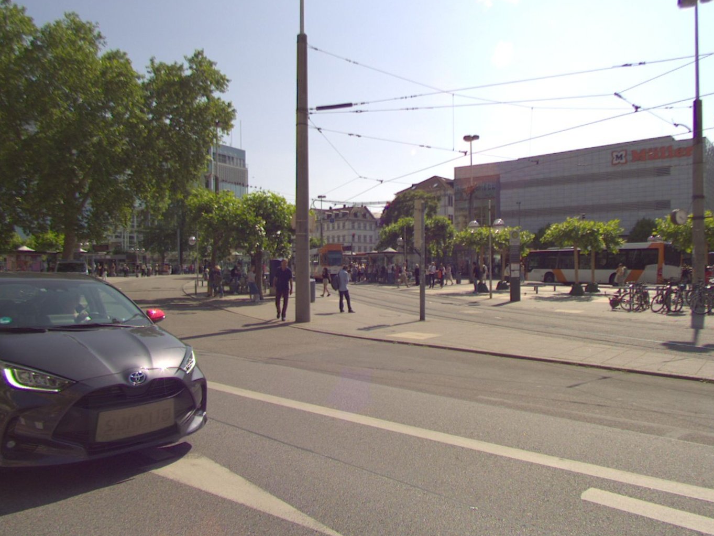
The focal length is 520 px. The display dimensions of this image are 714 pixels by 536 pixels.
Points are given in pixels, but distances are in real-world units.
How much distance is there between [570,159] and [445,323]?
6484cm

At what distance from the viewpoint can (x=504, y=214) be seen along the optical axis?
69342 mm

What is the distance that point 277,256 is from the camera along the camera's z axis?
27212 mm

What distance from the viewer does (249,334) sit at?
46.6ft

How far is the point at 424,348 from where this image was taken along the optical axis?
37.6 feet

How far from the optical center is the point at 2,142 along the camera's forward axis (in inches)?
1264

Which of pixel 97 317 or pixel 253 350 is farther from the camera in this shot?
pixel 253 350

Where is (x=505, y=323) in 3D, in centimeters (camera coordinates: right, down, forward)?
(491, 179, 1735)

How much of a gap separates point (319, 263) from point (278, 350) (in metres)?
39.8

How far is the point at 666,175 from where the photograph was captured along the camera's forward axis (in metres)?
58.9

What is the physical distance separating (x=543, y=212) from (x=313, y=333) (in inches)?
2304

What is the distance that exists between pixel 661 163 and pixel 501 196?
1853 centimetres

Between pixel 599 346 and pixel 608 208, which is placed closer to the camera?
pixel 599 346

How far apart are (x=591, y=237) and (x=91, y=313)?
25.8 m

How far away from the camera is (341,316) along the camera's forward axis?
20.2 m

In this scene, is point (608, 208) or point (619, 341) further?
point (608, 208)

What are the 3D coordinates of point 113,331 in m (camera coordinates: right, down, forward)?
(-2.60, 0.65, 5.58)

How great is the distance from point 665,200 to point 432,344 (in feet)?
190

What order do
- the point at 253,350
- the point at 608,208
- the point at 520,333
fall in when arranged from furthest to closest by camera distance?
the point at 608,208 → the point at 520,333 → the point at 253,350

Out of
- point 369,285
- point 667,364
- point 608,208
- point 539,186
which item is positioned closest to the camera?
point 667,364

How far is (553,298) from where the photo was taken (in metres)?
31.0

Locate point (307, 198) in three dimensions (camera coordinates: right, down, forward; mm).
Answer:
(-1444, -1959, 15087)

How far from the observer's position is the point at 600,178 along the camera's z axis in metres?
62.8
